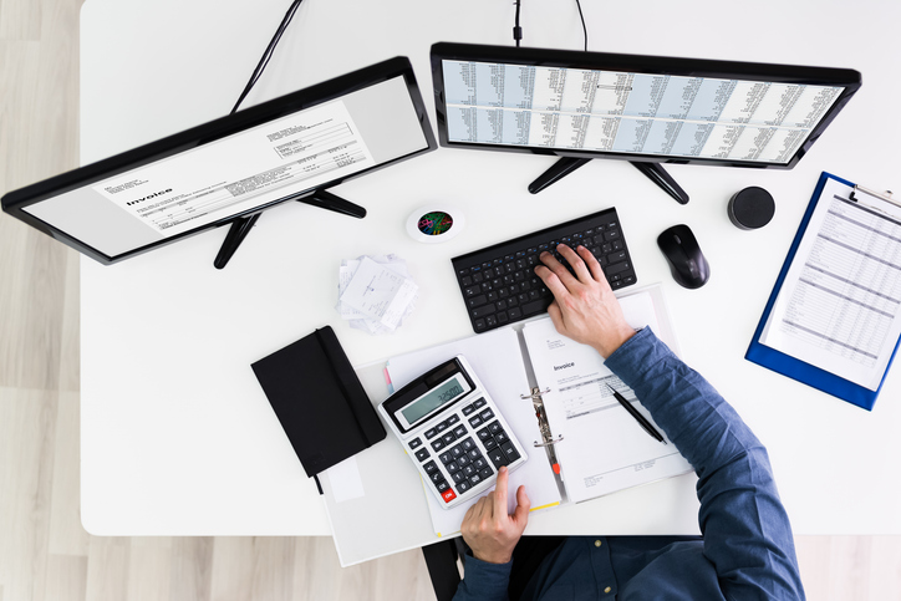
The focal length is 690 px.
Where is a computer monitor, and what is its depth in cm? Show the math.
Position in the image: (634, 106)
Edges: (436, 98), (835, 113)
Span in pixels = sqrt((835 - 436)^2 + (113 - 98)^2) = 399 px
True span ≈ 53.8 cm
Distance from the camera = focal length * true span / span in pixels = 690 * 53.8 / 399 = 93.0 cm
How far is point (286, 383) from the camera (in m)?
1.109
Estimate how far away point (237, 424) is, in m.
1.118
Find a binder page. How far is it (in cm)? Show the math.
Position in the image: (597, 412)
Edges: (548, 320), (625, 487)
Span in pixels = sqrt((625 - 548)^2 + (487 - 320)^2) = 184 px
True span ≈ 28.9 cm
Distance from the camera = focal length * true span / span in pixels = 690 * 28.9 / 184 = 108.4 cm
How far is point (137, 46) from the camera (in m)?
1.173
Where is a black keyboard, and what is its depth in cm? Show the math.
Position in the image: (517, 261)
Edges: (463, 298), (622, 235)
Span in pixels = sqrt((622 - 463)^2 + (298 - 235)^2) = 171 px
True span ≈ 27.6 cm
Distance from the camera = focal length * true span / span in pixels = 690 * 27.6 / 171 = 111.4 cm
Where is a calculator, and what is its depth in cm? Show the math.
Position in the image: (452, 432)
Edges: (418, 377), (488, 487)
Span in pixels = sqrt((488 - 418)^2 + (487 - 377)^2) = 130 px
True span ≈ 20.2 cm
Distance from the camera = focal length * true span / span in pixels = 690 * 20.2 / 130 = 107.2 cm
